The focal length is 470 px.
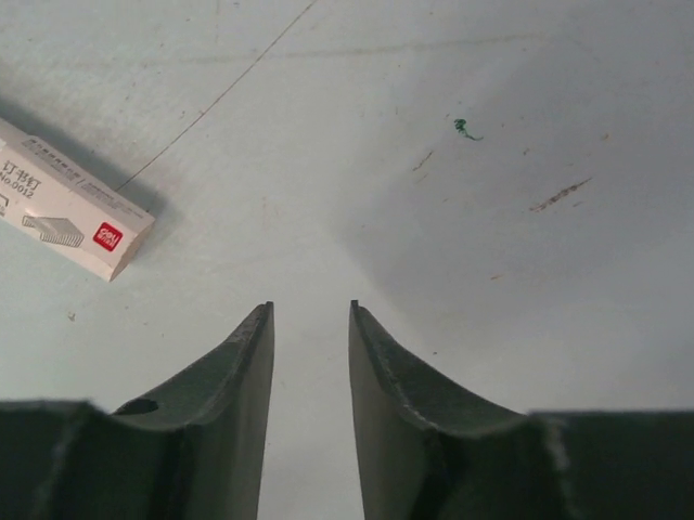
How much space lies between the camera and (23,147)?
0.156 meters

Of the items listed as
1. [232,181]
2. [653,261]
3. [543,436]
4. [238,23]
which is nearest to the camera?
[543,436]

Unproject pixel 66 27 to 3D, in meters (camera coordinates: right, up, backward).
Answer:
(-0.097, 0.081, -0.154)

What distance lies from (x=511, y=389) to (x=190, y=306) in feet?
0.499

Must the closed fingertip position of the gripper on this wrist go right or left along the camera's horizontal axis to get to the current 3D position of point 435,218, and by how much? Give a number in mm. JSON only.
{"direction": "right", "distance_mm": 46}

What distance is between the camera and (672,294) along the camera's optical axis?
20.5cm

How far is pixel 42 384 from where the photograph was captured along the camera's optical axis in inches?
8.47

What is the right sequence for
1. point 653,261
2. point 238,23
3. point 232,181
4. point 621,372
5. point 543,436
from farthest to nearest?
1. point 621,372
2. point 653,261
3. point 232,181
4. point 238,23
5. point 543,436

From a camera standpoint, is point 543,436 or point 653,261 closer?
point 543,436

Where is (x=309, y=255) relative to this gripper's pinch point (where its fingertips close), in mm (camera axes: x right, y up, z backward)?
(-4, 19, -43)

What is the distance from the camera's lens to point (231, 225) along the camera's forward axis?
0.186 meters

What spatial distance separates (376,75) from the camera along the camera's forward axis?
0.165m

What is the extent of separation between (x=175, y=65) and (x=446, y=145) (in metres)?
0.102

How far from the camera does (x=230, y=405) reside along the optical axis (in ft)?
0.233

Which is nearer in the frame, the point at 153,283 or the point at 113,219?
the point at 113,219

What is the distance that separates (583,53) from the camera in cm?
16.6

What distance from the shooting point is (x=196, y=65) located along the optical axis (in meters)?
0.161

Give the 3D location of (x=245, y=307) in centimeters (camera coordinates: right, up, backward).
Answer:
(-4.4, -2.0, -20.1)

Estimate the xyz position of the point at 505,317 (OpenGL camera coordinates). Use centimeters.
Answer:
(6.8, -2.5, -20.7)

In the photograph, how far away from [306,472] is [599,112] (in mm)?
210

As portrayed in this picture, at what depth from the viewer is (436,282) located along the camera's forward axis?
0.199 metres

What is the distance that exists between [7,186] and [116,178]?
0.037 m

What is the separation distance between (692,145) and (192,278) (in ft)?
0.656

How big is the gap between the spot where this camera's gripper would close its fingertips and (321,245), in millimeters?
48

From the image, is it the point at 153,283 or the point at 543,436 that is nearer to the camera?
the point at 543,436

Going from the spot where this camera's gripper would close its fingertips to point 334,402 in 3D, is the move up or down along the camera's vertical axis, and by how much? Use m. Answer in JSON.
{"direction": "down", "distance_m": 0.051}
